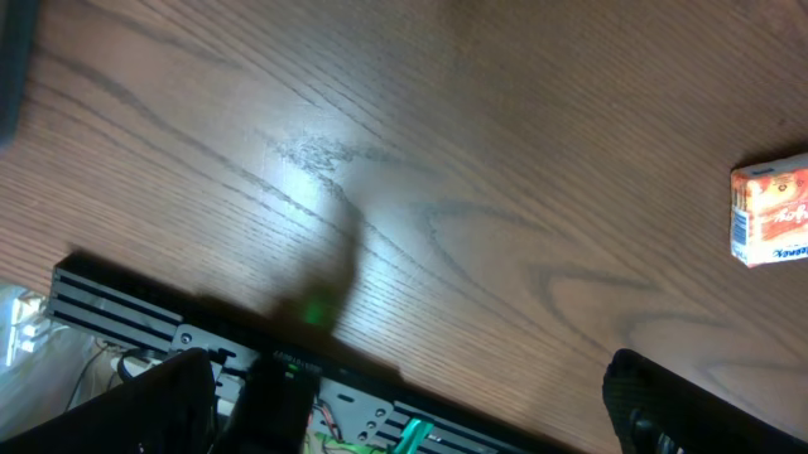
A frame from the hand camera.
- You're trying to reach the orange pack. Move left or right?
= right
- Measured only along the gripper's pointing direction, how far away from the fingertips is the orange pack? In cm, please. No need to be exact. Just the number.
= 19
